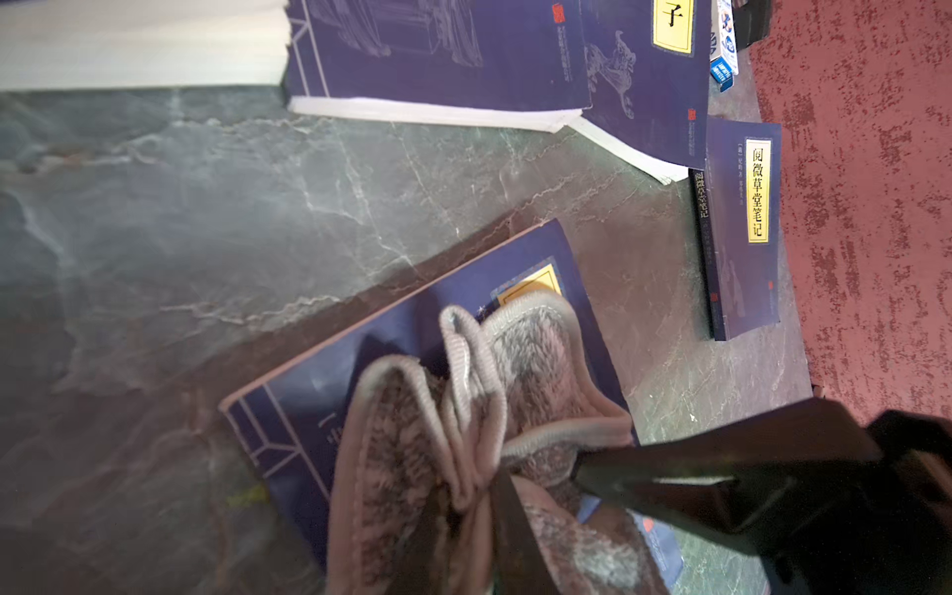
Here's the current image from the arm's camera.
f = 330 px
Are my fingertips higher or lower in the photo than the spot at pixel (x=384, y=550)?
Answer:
higher
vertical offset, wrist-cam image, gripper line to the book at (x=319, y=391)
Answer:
up by 2.4 cm
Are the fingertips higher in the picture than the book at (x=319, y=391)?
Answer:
no
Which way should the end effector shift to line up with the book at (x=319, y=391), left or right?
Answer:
left
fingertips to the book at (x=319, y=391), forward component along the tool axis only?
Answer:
0.9 cm
